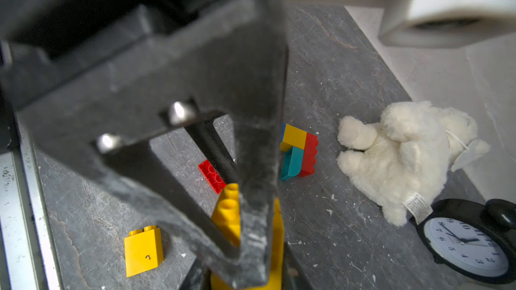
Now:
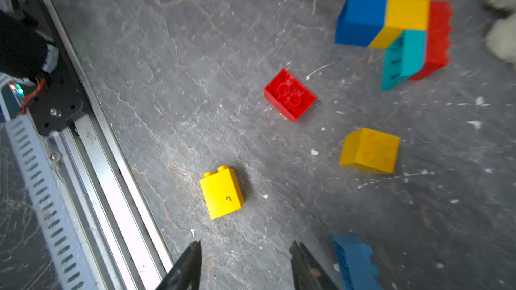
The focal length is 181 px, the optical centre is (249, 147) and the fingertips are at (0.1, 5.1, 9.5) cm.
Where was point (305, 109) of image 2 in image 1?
[224, 186]
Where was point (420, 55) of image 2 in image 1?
[299, 165]
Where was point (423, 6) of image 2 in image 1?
[303, 135]
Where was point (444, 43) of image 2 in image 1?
[312, 160]
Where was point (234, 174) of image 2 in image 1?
[159, 233]
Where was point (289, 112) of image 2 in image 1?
[213, 187]
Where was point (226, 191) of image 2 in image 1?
[148, 249]
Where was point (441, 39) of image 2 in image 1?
[311, 157]
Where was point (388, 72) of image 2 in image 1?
[284, 169]
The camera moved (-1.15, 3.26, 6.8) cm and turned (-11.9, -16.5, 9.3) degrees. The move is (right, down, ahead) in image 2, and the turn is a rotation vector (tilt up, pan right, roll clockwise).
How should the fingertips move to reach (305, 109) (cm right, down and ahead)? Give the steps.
Match in image 1: (224, 186)
Lens distortion: small, but non-square pixels can throw off triangulation
Depth ≈ 18.2 cm
Right of the camera ≈ 5.7 cm
Down from the camera ≈ -3.6 cm
From the fingertips = (right, down, depth) − fingertips = (5.7, -3.6, 18.2) − (0.1, 5.1, 9.5) = (5.6, -8.7, 8.7) cm
Between the fingers? no
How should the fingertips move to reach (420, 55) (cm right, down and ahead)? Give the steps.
Match in image 1: (299, 165)
Lens distortion: small
Without the rotation = (299, 165) rotated by (11.9, 16.5, -9.3) degrees = (362, 113)
Shift in x = 362 − 420 = -58 px
Pixels from centre = 362 − 249 = 113 px
Depth = (focal length × move right − pixels from centre × move ahead) ÷ shift = (181 × (-1.15) − 113 × 6.8) ÷ (-58) = (-208.15 − 768.4) ÷ (-58) = -976.55 ÷ (-58) = 16.8 cm
Right of the camera ≈ 16.0 cm
Down from the camera ≈ -7.9 cm
From the fingertips = (right, down, depth) − fingertips = (16.0, -7.9, 16.8) − (0.1, 5.1, 9.5) = (15.9, -13.0, 7.3) cm
Between the fingers? no
